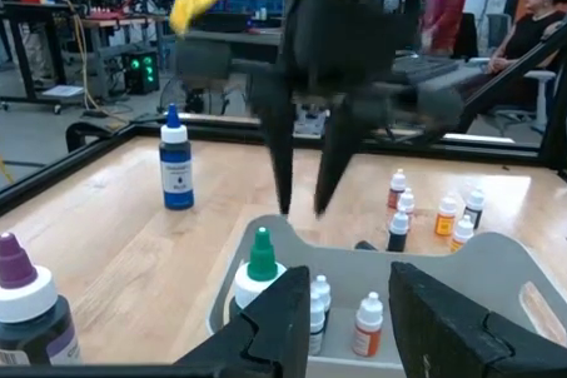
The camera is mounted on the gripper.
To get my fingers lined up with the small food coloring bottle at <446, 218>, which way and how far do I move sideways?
13.6 centimeters to the right
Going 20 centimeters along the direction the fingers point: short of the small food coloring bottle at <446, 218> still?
yes
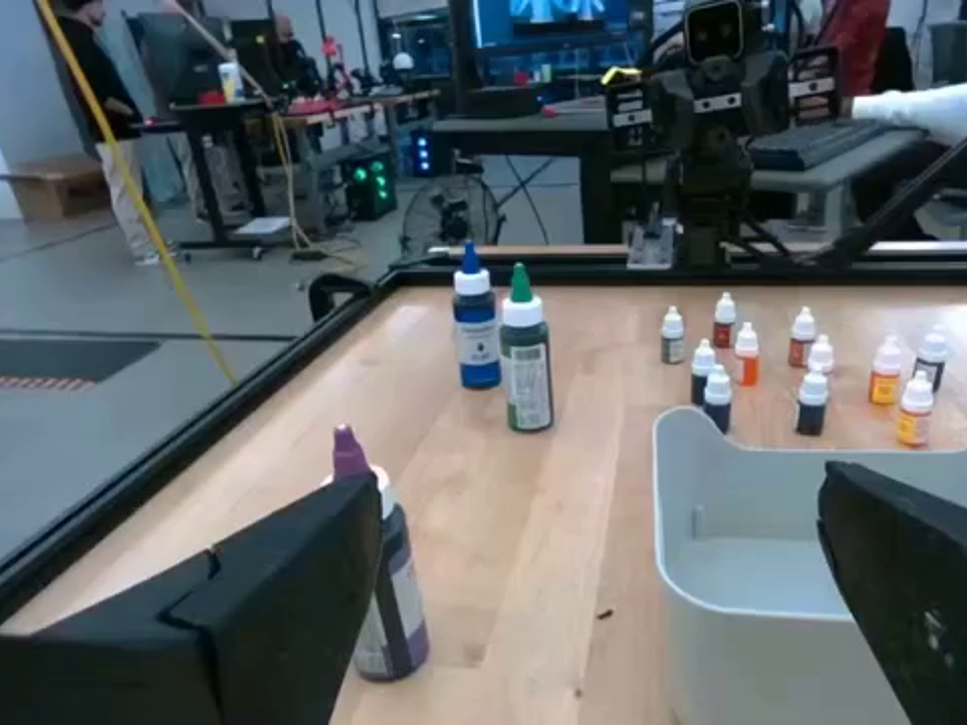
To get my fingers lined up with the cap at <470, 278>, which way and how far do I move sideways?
5.9 centimeters to the left
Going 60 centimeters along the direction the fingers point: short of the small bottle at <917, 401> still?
no
